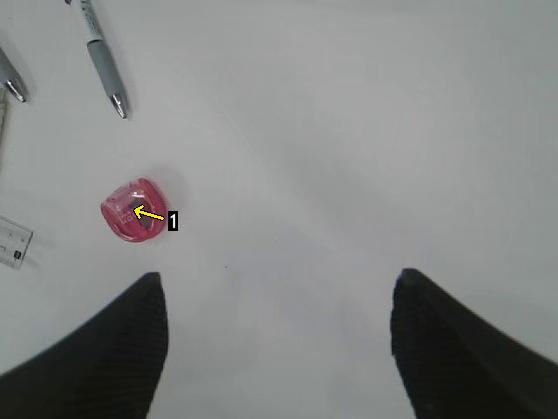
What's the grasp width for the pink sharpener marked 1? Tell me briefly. That'd be about 4.0 cm.
